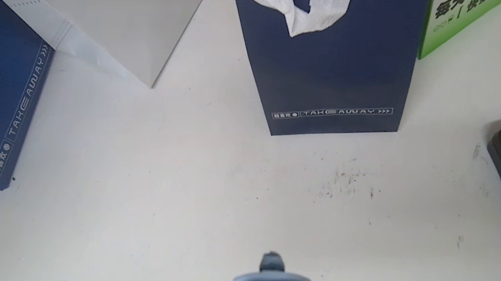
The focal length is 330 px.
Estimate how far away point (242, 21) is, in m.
0.229
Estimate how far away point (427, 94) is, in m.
0.312
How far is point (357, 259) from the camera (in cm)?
28.1
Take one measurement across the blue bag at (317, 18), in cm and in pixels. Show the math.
Real span ≈ 12.2 cm
Edge pixels: (239, 18), (425, 18)
Span in the image = 425 − 239 = 186 px
